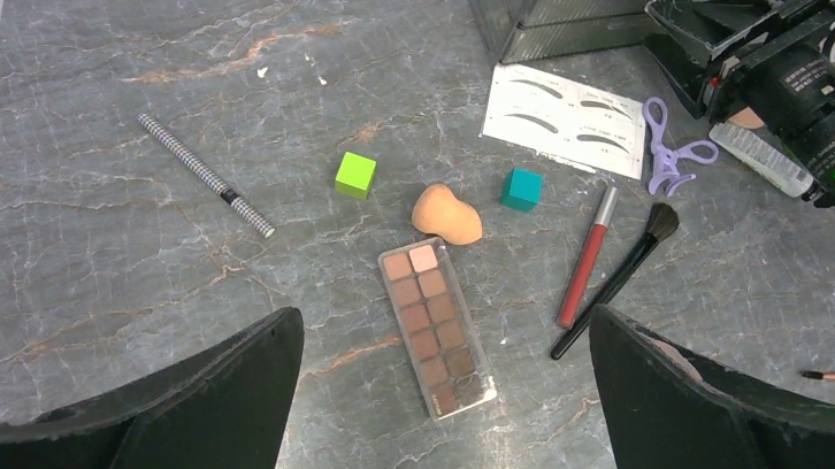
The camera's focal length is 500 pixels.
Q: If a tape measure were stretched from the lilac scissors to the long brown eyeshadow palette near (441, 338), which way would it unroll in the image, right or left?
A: left
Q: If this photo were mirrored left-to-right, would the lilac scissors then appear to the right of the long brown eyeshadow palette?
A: no
